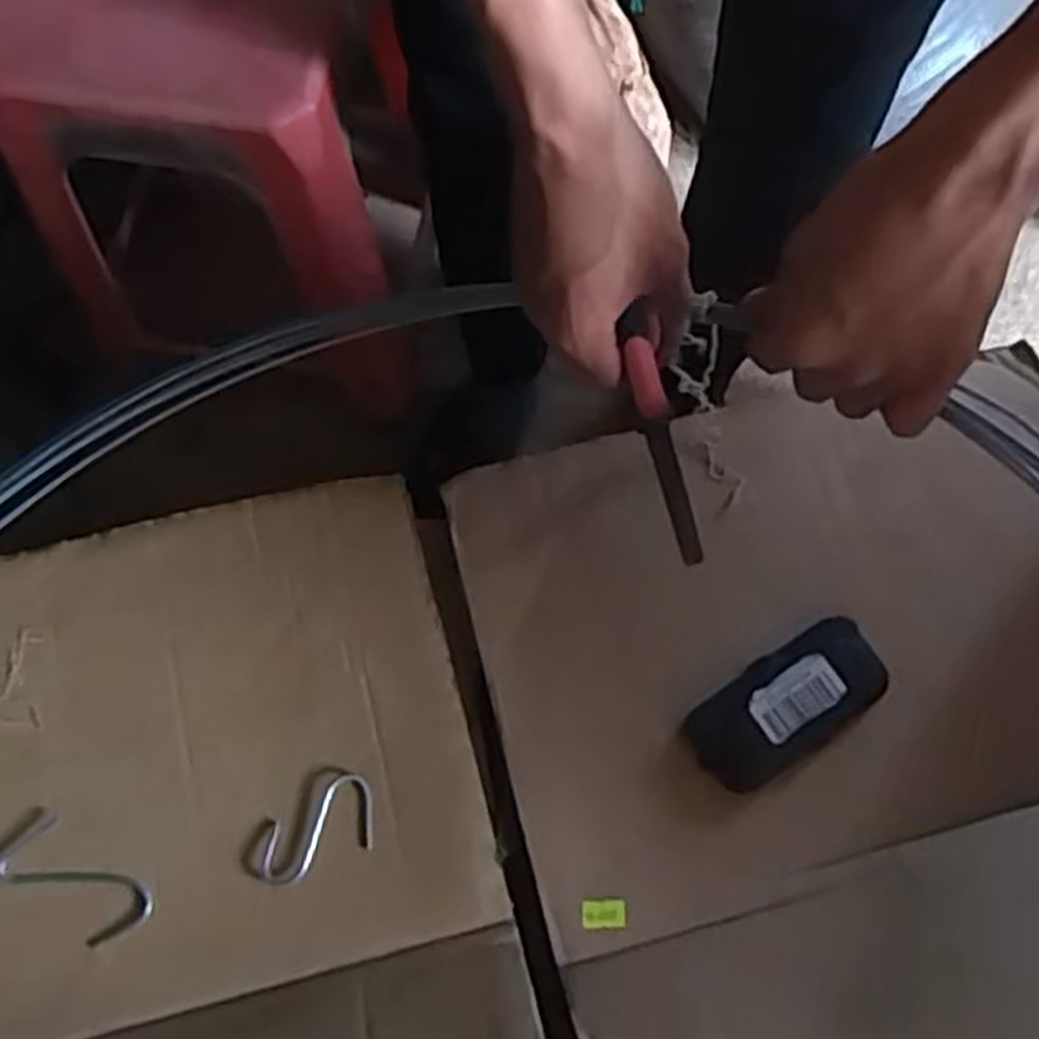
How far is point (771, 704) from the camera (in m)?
0.509
